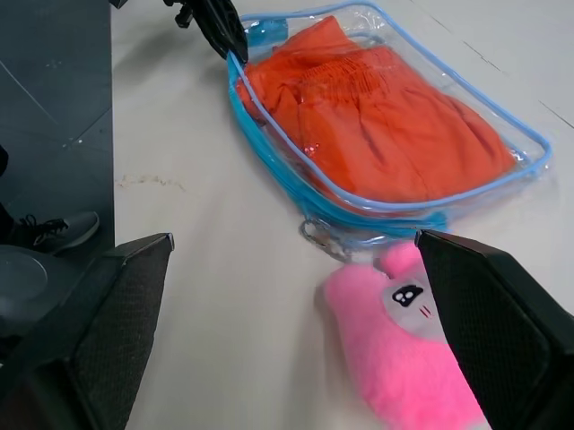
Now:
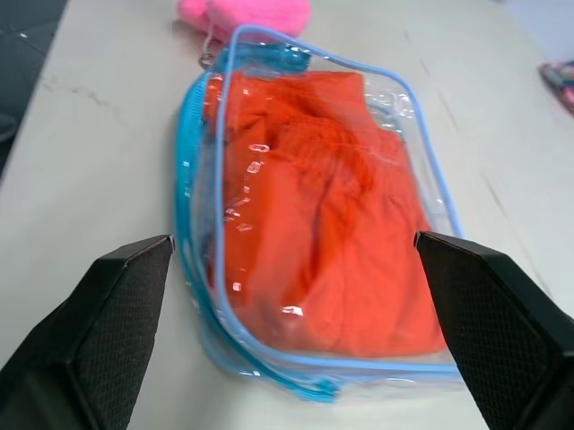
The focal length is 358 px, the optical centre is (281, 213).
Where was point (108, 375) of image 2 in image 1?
on the gripper
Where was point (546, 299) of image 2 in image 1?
on the gripper
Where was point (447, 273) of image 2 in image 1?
on the gripper
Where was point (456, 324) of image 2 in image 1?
on the gripper
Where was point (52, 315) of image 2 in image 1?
on the gripper
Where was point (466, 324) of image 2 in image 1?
on the gripper
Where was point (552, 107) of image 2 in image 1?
out of view
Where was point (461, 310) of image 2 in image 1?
on the gripper
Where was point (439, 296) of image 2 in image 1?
on the gripper
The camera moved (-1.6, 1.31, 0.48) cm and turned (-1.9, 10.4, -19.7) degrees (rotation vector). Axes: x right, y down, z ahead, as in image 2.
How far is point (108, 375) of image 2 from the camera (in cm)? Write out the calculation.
In image 1: it moves with the camera, so can't triangulate
Depth ≈ 6.3 cm
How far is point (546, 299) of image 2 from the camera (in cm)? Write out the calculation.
In image 1: it moves with the camera, so can't triangulate
Depth ≈ 6.3 cm
